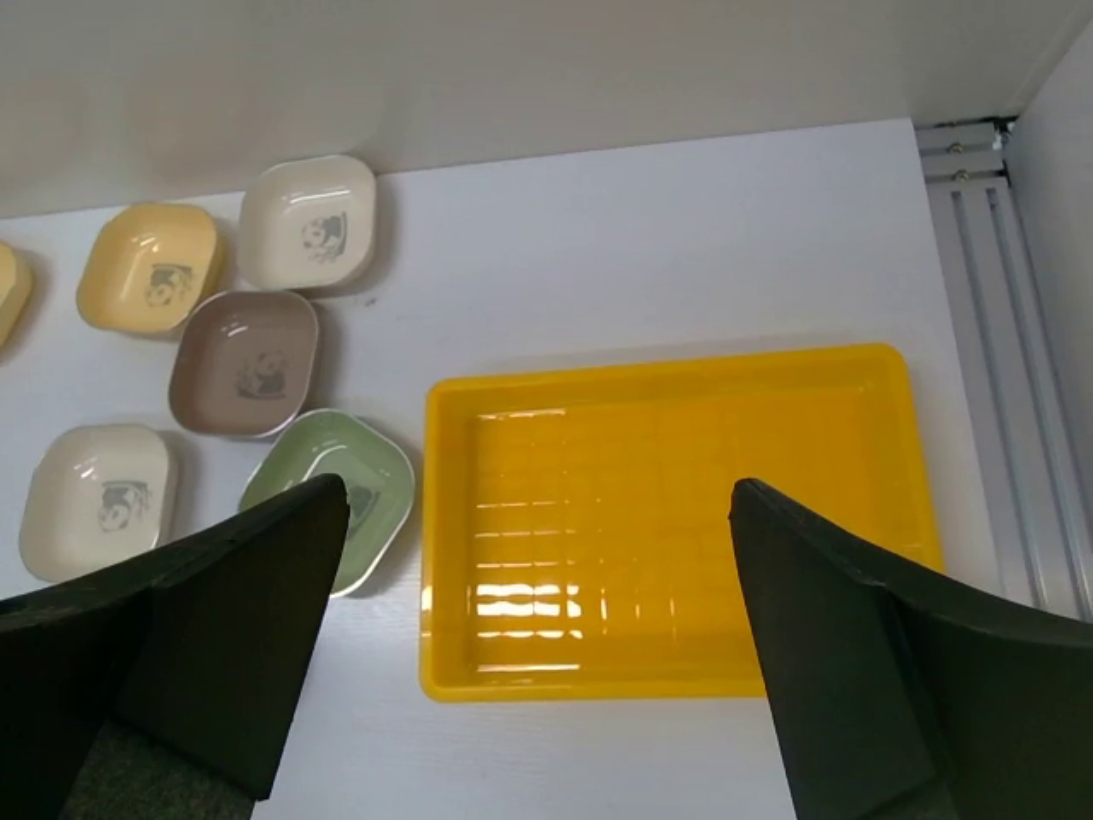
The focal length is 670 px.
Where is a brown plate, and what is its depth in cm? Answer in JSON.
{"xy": [241, 380], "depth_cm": 65.1}
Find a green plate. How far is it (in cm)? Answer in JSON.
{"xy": [335, 443], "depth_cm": 61.5}
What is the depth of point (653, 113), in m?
0.616
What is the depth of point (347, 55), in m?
0.548
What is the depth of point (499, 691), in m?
0.478
